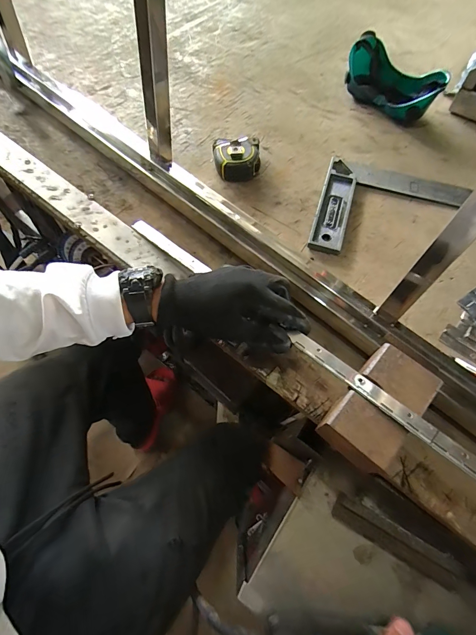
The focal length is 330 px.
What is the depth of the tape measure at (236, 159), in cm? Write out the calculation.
Edge pixels: (213, 159), (260, 159)
Real span ≈ 7.5 cm
Apparent span = 260 − 213 = 47 px
Depth = focal length × real span ÷ apparent span = 330 × 7.5 ÷ 47 = 52.7 cm
